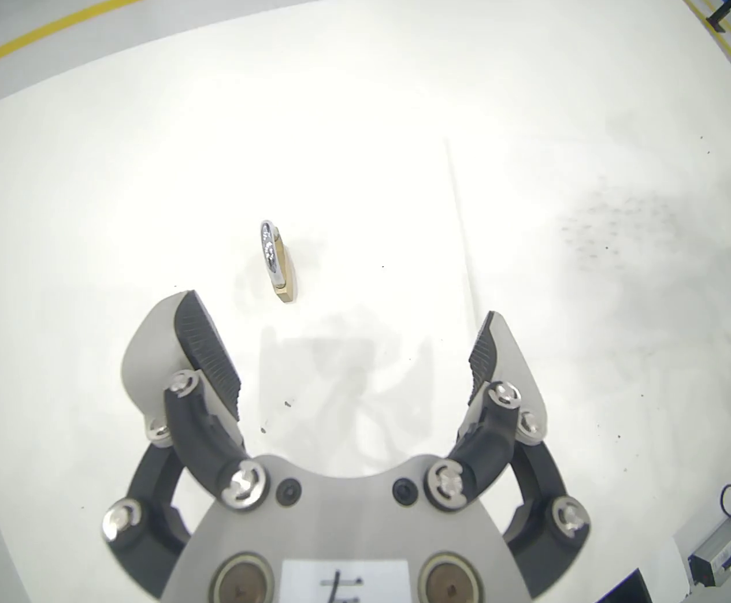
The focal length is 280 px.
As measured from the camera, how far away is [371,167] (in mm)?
227

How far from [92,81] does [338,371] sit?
329 millimetres

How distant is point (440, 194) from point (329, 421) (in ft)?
0.650

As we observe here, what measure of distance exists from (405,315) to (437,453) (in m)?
0.103

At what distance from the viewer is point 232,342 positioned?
19.3cm

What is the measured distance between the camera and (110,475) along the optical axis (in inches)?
6.65

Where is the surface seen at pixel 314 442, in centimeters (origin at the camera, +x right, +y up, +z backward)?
(-3.6, -9.9, -19.1)

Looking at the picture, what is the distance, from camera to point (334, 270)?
210 mm

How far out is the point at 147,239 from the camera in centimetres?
19.5

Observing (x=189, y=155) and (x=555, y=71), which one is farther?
(x=555, y=71)

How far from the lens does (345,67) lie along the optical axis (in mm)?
240

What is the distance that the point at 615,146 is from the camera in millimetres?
263

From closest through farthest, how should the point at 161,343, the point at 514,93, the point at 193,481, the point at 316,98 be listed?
the point at 161,343 < the point at 193,481 < the point at 316,98 < the point at 514,93

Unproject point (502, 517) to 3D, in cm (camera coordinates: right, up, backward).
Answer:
(10.2, -16.1, -20.0)

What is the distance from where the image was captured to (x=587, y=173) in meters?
0.252

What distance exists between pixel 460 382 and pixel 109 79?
15.37 inches

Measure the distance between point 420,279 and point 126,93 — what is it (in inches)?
11.62

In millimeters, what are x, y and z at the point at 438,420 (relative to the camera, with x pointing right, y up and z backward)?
(54, -88, -204)

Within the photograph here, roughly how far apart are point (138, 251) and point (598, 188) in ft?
1.296

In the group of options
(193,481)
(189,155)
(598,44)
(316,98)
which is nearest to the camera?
(193,481)

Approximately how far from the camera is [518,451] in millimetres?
79

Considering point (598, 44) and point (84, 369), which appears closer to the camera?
point (84, 369)

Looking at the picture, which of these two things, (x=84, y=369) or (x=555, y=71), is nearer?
(x=84, y=369)
